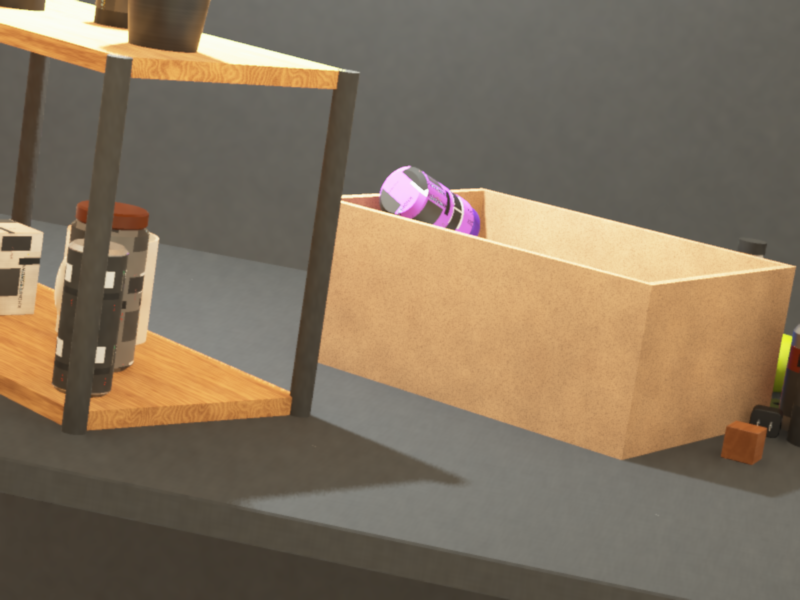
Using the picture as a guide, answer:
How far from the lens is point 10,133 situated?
2997 millimetres

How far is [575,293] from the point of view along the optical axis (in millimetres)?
2079

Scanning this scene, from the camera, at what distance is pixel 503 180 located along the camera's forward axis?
286.6cm

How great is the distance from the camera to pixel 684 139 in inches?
110.59

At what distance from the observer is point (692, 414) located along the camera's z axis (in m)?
2.159

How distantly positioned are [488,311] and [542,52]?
30.33 inches

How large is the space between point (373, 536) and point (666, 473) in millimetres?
419

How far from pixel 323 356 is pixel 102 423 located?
41.2 centimetres

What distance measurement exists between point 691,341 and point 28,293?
0.665m

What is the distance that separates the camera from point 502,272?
83.75 inches

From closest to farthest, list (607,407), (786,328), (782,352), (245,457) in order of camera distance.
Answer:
(245,457)
(607,407)
(782,352)
(786,328)

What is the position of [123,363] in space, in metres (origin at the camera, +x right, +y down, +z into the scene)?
(-0.257, 0.059, 2.029)

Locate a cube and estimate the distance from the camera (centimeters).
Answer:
(743,442), 211.8 centimeters

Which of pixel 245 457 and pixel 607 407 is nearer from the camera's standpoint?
pixel 245 457

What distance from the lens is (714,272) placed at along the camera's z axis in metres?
2.317

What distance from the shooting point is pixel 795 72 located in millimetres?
2767

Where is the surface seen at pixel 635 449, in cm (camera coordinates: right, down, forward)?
(22.4, 14.2, 208.0)

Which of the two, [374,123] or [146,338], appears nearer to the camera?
[146,338]
